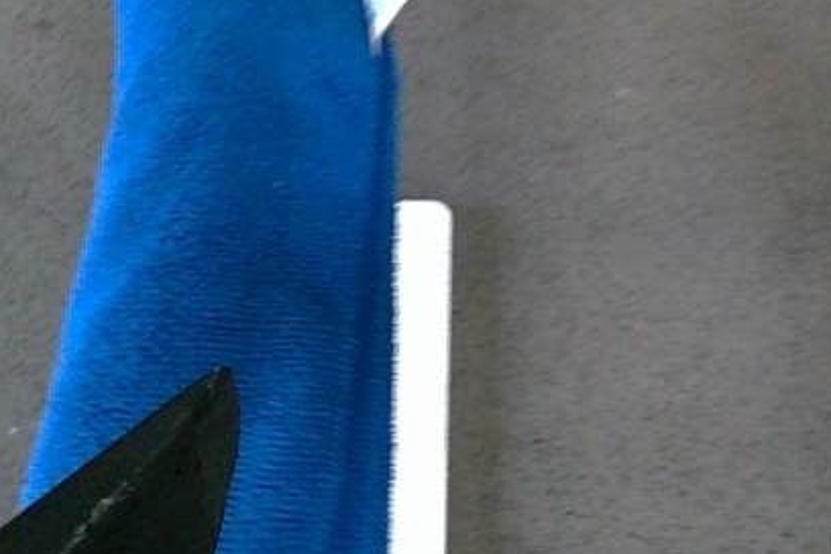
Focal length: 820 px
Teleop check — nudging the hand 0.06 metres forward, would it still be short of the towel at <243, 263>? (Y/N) Y
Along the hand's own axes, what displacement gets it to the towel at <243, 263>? left: 0.077 metres, down: 0.054 metres, forward: 0.119 metres
